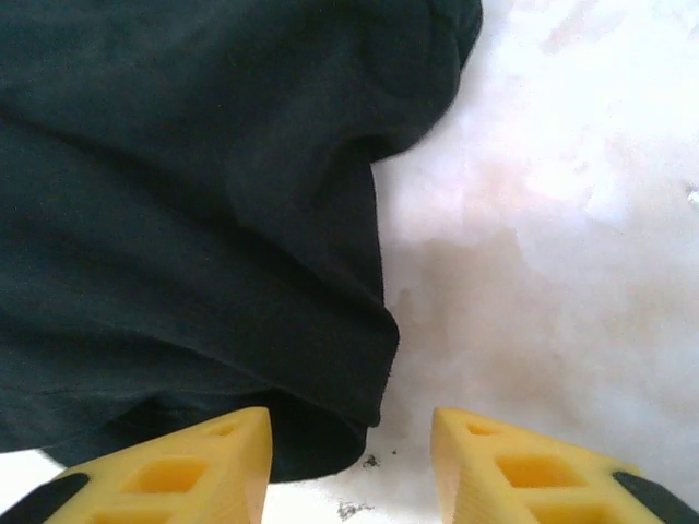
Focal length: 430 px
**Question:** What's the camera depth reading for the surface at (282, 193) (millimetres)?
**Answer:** ~125 millimeters

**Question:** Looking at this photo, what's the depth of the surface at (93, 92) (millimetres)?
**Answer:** ~135 millimeters

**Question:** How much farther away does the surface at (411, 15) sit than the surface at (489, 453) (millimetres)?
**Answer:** ~65 millimeters

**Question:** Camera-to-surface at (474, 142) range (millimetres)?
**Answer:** ~139 millimeters

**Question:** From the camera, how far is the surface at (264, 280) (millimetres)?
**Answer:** ~119 millimeters

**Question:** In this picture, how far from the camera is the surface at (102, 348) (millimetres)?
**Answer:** ~118 millimeters

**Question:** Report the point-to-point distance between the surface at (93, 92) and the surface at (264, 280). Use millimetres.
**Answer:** ~85 millimeters

